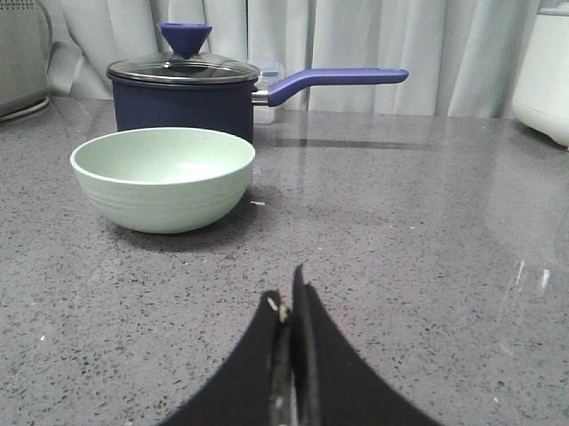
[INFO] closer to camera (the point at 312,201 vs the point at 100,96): the point at 312,201
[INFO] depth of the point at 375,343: 22.6 cm
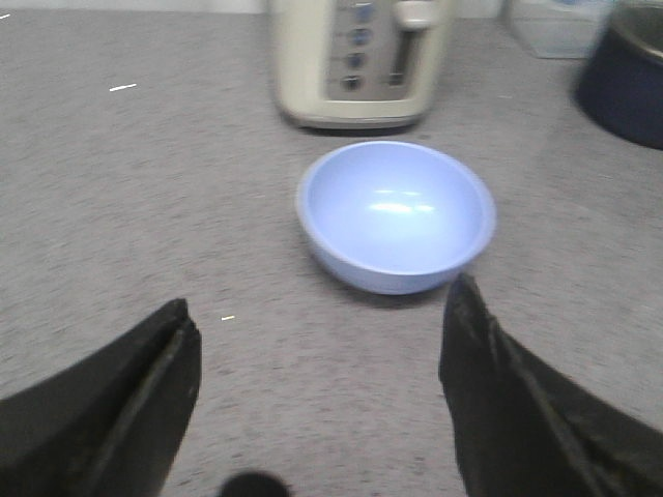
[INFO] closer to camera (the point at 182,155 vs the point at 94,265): the point at 94,265
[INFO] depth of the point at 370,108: 46.2 cm
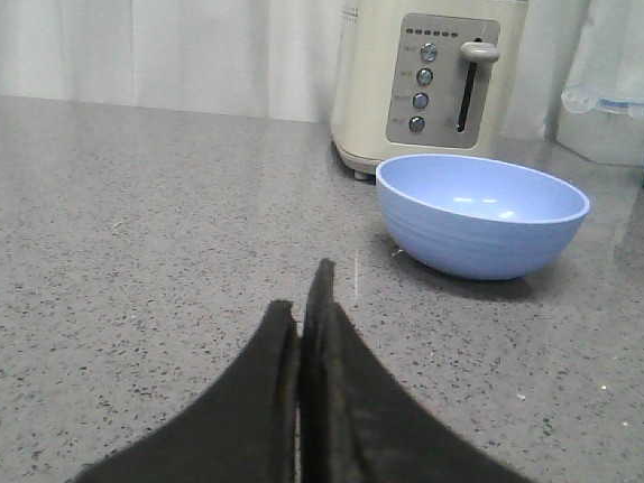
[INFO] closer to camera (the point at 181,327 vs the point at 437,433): the point at 437,433
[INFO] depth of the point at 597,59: 73.2 cm
